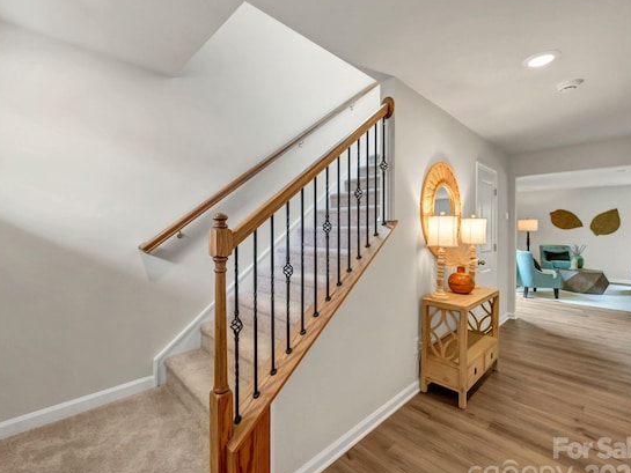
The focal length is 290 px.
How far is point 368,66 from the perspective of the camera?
6.57ft

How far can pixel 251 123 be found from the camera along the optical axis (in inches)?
99.6

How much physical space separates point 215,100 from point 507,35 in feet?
6.51

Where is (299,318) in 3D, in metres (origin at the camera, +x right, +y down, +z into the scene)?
(-0.10, 0.49, 1.77)

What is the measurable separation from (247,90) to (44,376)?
7.99 feet

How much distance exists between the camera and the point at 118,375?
6.21 ft

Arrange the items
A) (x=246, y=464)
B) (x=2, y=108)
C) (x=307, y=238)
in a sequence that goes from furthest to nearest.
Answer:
(x=307, y=238) > (x=2, y=108) > (x=246, y=464)

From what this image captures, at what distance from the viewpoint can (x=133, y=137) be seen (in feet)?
6.25

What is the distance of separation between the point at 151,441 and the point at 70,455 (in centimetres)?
37

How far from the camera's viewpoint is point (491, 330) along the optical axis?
9.30ft

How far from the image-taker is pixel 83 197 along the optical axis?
5.72 feet

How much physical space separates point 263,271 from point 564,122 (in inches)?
132

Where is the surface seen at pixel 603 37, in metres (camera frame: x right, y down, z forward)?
(1.63, -1.14, 1.72)

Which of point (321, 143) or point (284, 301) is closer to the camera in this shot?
point (284, 301)

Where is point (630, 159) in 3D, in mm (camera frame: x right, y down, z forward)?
(3607, -901, 3540)

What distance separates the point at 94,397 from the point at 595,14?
3529 mm

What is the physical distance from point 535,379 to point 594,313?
307cm

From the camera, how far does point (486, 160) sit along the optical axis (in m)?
3.68

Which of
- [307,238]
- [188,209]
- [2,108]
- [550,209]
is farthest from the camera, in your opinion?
[550,209]

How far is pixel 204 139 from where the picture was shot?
2234 millimetres

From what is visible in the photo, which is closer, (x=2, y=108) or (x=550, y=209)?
(x=2, y=108)

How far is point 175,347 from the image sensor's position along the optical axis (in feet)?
6.95
